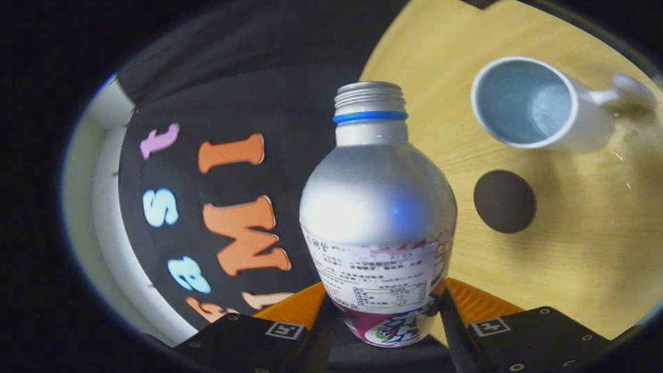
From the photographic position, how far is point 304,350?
0.210 ft

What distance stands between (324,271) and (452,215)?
60 mm

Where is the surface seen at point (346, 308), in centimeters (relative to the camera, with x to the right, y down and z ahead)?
(0.5, 6.8, 9.4)

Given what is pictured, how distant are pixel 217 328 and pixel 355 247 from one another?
0.251ft

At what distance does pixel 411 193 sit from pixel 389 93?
0.150 ft

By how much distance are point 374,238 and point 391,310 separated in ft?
0.16

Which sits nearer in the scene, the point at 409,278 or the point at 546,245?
the point at 409,278

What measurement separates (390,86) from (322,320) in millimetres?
125

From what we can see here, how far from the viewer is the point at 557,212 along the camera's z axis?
108 millimetres

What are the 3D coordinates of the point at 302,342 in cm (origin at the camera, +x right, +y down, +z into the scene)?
(-1.6, 6.8, 6.7)

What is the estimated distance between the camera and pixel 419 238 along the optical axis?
0.07m

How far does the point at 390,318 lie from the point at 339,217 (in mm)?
65

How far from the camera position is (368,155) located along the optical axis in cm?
7.9

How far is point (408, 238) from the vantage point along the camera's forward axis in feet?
0.23

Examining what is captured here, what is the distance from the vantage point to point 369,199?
0.07m

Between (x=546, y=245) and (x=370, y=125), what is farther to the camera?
(x=546, y=245)

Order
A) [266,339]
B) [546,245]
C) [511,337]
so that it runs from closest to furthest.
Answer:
[511,337] → [266,339] → [546,245]

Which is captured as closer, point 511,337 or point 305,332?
point 511,337

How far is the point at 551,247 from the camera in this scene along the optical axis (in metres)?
0.12

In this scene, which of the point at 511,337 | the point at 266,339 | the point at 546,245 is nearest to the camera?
the point at 511,337

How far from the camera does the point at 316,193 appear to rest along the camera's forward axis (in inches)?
3.30

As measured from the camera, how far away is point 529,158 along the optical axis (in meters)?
0.13

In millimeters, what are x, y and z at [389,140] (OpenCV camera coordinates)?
(21, -20, 82)
